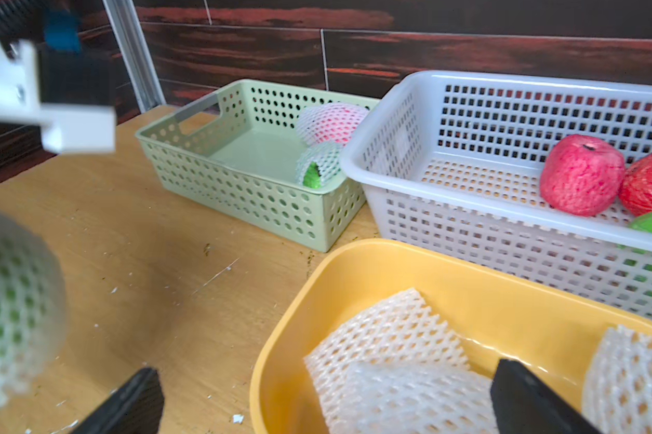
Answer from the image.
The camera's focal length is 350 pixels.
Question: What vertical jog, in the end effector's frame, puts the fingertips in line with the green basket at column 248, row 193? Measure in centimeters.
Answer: Down 9.4 cm.

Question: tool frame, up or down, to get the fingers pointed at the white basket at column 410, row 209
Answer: Down.

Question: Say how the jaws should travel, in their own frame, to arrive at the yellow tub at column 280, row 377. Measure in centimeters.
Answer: Left 2.8 cm, down 11.6 cm, forward 8.6 cm.

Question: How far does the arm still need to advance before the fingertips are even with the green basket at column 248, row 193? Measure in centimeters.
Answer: 27.9 cm.

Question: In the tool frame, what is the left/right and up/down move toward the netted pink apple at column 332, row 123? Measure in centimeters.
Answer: Right 1.1 cm, down 4.7 cm.

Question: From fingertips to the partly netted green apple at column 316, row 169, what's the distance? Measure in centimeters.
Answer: 29.6 cm.

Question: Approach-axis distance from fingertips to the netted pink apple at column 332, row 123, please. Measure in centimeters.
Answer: 37.0 cm.

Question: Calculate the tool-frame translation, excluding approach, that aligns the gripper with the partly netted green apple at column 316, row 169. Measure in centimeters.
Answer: Left 0.9 cm, down 7.0 cm.

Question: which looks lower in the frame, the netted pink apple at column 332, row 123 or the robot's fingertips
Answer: The robot's fingertips.

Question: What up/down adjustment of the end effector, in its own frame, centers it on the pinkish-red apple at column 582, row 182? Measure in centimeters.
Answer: Down 6.4 cm.

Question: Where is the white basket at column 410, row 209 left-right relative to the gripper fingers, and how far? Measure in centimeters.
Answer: Right 7.4 cm.

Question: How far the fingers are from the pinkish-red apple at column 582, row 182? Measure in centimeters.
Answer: 36.0 cm.

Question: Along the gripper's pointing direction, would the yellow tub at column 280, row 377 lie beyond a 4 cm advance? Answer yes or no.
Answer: Yes.

